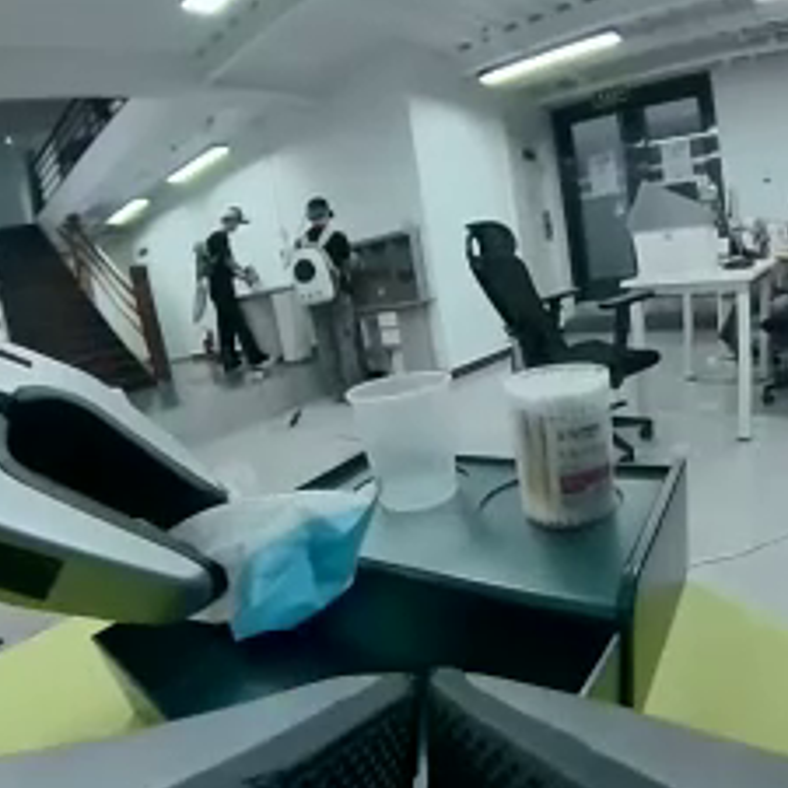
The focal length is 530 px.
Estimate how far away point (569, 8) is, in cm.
369.7
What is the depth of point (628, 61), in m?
4.569
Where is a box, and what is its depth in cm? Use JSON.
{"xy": [446, 614], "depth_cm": 25.7}
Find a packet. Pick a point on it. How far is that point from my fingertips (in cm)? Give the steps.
Where the fingertips would meet: pixel (389, 668), depth ≈ 10.7 cm
Packet: pixel (288, 555), depth ≈ 16.4 cm
Forward = object depth - fingertip depth = 16.4 - 10.7 = 5.7 cm
Right of the fingertips ≈ -3.6 cm
Down from the fingertips ≈ -0.9 cm
Straight-line distance = √(forward² + right² + down²) = √(5.7² + (-3.6)² + (-0.9)²) = 6.8 cm
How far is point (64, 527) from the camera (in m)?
0.137
